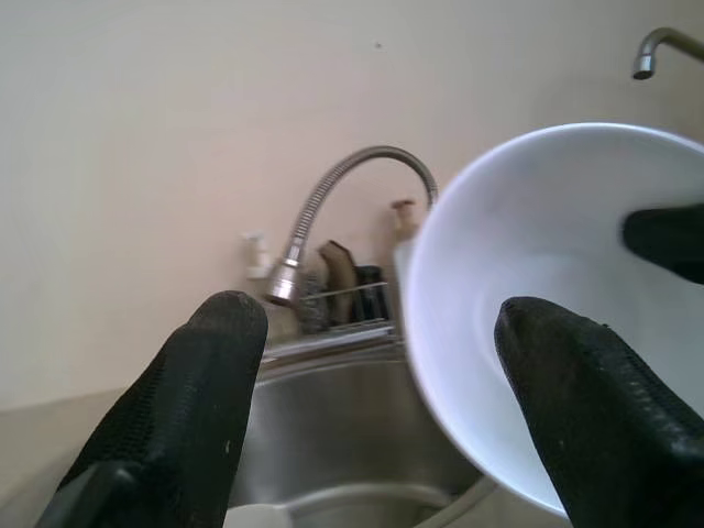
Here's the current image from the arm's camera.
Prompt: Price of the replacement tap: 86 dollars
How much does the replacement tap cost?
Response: 86 dollars

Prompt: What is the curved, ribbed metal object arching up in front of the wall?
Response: A flexible faucet

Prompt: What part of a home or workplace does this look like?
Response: A kitchen sink area

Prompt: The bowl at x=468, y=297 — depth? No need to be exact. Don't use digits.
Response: One hundred eighty-one millimetres

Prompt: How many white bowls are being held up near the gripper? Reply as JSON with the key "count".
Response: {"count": 1}

